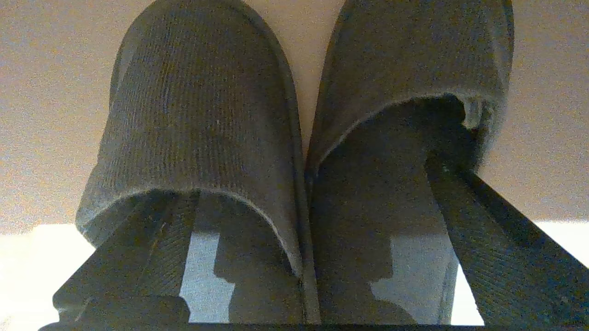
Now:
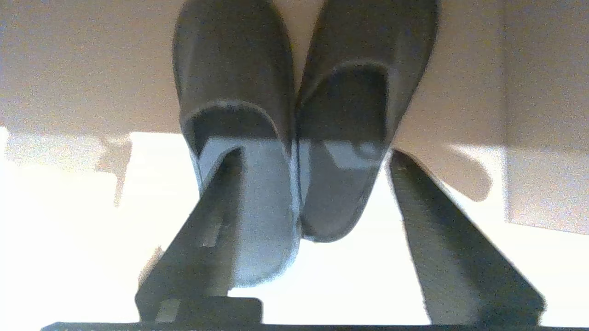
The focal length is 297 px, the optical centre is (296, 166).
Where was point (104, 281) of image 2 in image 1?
out of view
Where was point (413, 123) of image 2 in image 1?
[501, 179]
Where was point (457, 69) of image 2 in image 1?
[558, 88]
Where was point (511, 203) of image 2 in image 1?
out of view
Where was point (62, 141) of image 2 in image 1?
out of view
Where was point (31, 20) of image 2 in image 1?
out of view
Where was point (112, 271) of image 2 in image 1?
out of view
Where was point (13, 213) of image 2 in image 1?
out of view
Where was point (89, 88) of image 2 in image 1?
out of view
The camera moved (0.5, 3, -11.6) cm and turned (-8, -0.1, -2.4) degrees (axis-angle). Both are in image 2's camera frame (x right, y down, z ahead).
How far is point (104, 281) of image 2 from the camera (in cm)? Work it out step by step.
In image 1: out of view, so can't triangulate
Depth: about 27.1 cm
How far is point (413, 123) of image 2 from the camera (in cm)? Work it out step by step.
In image 1: (501, 179)
Lens distortion: small
Without the rotation = (501, 179) rotated by (8, 0.1, 2.4) degrees = (502, 146)
Shift in x = 502 - 413 = 89 px
Pixels from centre = 502 - 296 = 206 px
Depth = (focal length * move right - pixels from centre * move ahead) / shift = (297 * 0.5 - 206 * (-11.6)) / 89 = (148.5 - (-2389.6)) / 89 = 2538.1 / 89 = 28.5 cm
